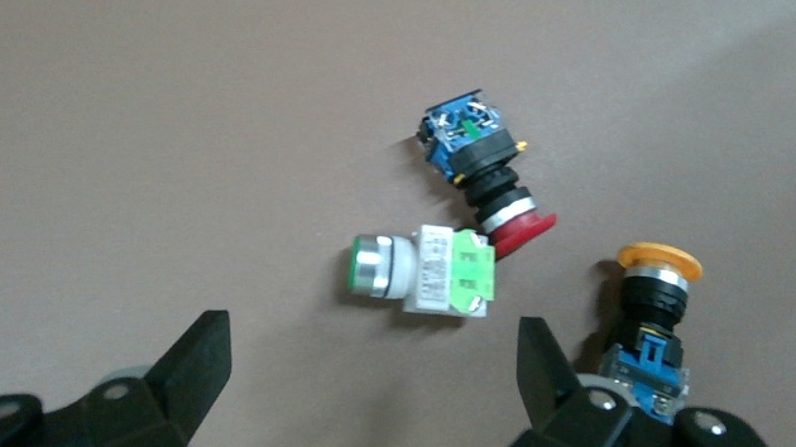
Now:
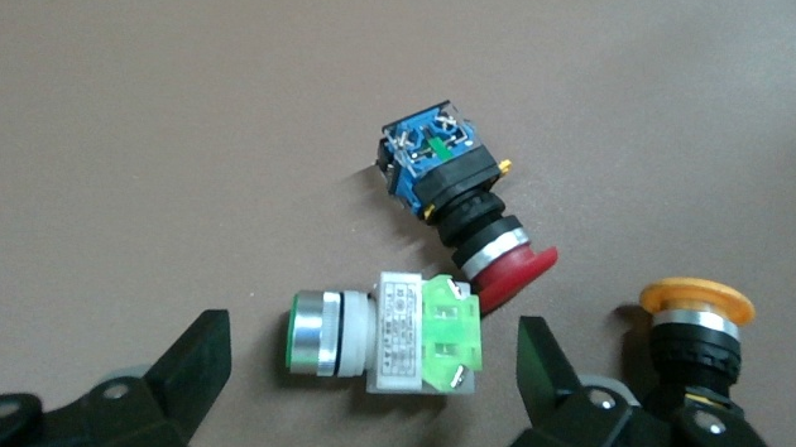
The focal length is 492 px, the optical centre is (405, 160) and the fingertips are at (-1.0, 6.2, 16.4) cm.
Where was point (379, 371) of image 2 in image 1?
[418, 296]
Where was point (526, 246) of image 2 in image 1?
[533, 211]
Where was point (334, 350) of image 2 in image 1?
[386, 279]
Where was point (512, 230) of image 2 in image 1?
[523, 198]
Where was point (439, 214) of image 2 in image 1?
[466, 181]
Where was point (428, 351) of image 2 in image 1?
[455, 284]
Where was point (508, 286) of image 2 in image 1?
[517, 240]
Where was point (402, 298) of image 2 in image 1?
[437, 245]
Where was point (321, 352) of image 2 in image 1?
[376, 280]
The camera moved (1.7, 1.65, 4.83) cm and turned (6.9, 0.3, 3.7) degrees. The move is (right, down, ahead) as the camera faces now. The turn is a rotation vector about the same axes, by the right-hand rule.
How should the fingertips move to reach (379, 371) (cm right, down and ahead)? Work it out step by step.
Match in image 1: (418, 296)
Lens distortion: small
With the camera's turn undone = (418, 296) rotated by (-6.9, -0.3, -3.7) degrees = (427, 361)
Disparity in x = 427 - 379 = 48 px
Pixels from centre = 427 - 405 = 22 px
Depth = (focal length · move right - pixels from centre · move ahead) / disparity = (492 · 1.7 - 22 · 4.83) / 48 = (836.4 - 106.26) / 48 = 730.14 / 48 = 15.2 cm
Right of the camera = (x - centre x) · depth / focal length = (379 - 405) · 15.2 / 492 = -0.8 cm
Down from the camera = (y - centre y) · depth / focal length = (371 - 160) · 15.2 / 492 = 6.5 cm
Offset = (right, down, depth) - fingertips = (-0.8, 6.5, 15.2) - (-1.0, 6.2, 16.4) = (0.2, 0.3, -1.2) cm
Between the fingers? yes
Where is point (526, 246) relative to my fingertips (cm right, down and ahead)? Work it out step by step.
Match in image 1: (533, 211)
Lens distortion: small
With the camera's turn undone = (533, 211) rotated by (-6.9, -0.3, -3.7) degrees = (538, 263)
Disparity in y = 263 - 246 = 17 px
Pixels from centre = 263 - 160 = 103 px
Depth = (focal length · move down - pixels from centre · move ahead) / disparity = (492 · 1.65 - 103 · 4.83) / 17 = (811.8 - 497.49) / 17 = 314.31 / 17 = 18.5 cm
Right of the camera = (x - centre x) · depth / focal length = (526 - 405) · 18.5 / 492 = 4.5 cm
Down from the camera = (y - centre y) · depth / focal length = (246 - 160) · 18.5 / 492 = 3.2 cm
Offset = (right, down, depth) - fingertips = (4.5, 3.2, 18.5) - (-1.0, 6.2, 16.4) = (5.5, -3.0, 2.1) cm
Between the fingers? no
